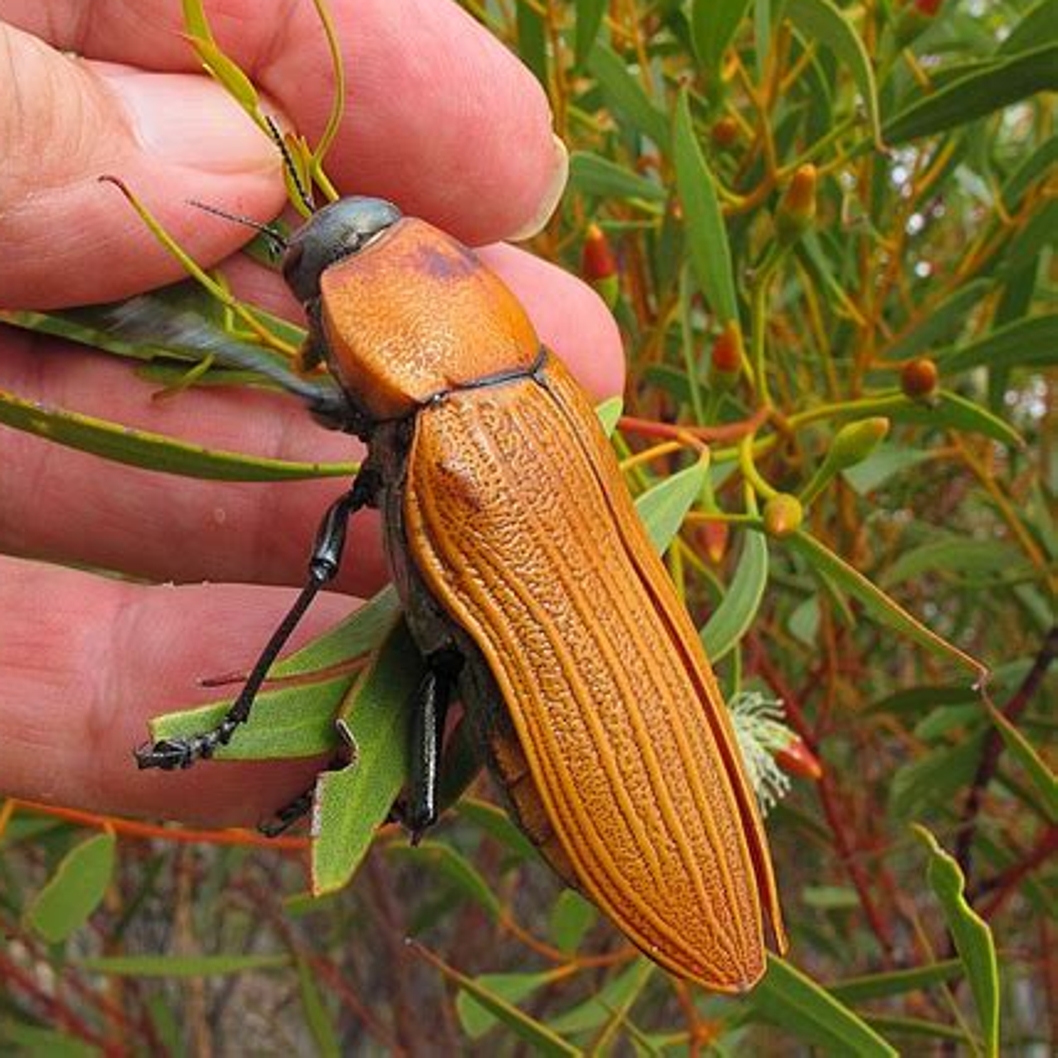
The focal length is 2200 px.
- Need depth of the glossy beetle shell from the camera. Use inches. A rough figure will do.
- approximately 6 inches
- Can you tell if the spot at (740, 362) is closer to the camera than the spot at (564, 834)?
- no
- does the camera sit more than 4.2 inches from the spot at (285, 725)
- yes
